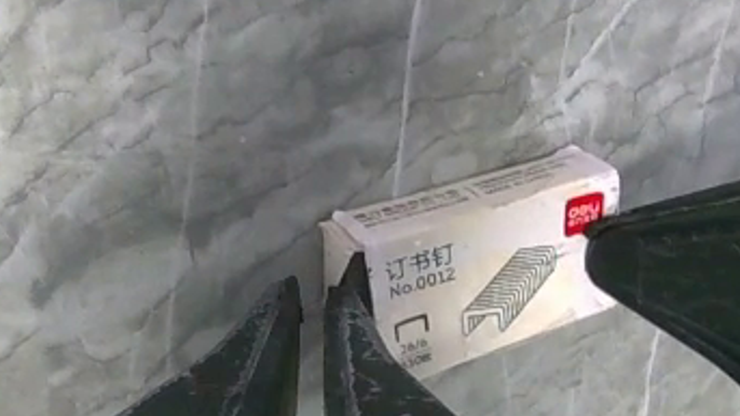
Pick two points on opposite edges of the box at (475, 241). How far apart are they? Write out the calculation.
Actual size ≈ 3.3 cm
Opposite edges: (458, 182), (505, 346)
Size in the image = √((505 − 458)² + (346 − 182)²) = 171 px
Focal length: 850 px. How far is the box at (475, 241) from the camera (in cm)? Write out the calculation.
Distance from the camera = focal length × actual size / size in the image = 850 × 3.3 / 171 = 16.4 cm
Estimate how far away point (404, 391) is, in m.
0.10
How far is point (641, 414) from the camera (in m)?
0.21
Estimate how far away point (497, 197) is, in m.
0.16
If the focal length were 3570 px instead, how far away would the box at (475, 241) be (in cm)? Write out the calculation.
Distance from the camera = focal length × actual size / size in the image = 3570 × 3.3 / 171 = 68.9 cm
